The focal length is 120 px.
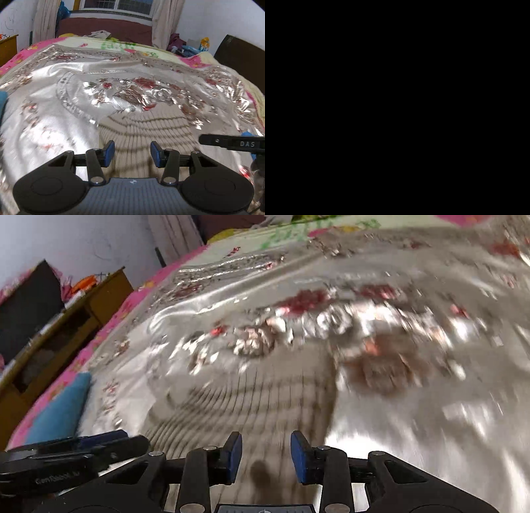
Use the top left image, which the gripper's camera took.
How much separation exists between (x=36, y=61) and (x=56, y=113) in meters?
0.451

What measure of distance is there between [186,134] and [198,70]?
2.775ft

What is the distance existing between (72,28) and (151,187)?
2279 millimetres

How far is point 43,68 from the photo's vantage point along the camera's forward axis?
352mm

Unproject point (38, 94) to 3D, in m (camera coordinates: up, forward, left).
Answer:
(0.057, 0.265, 0.262)

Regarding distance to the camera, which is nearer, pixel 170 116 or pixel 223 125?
pixel 170 116

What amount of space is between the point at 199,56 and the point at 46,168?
1.436m

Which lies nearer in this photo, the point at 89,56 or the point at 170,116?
the point at 170,116

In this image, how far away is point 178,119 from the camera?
0.281 meters

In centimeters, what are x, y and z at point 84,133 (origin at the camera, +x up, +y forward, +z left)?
(-3.8, 23.7, 9.9)

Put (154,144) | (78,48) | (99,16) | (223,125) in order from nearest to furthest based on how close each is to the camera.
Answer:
(154,144) < (223,125) < (78,48) < (99,16)

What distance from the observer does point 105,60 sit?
1.842 feet

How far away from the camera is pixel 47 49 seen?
57.2 centimetres

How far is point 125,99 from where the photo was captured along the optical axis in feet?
1.142

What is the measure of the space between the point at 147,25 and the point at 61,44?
1.525 meters

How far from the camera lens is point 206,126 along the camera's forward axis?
0.349 meters

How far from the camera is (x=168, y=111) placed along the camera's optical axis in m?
0.297

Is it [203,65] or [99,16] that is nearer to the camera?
[203,65]

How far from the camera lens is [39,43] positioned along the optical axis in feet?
2.061

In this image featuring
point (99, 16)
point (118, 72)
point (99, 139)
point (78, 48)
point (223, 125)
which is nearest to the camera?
point (99, 139)

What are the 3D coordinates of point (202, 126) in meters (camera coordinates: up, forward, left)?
(-0.038, 0.343, -0.218)

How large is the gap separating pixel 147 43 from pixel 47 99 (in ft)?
6.319

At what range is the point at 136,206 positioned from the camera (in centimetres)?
4.2
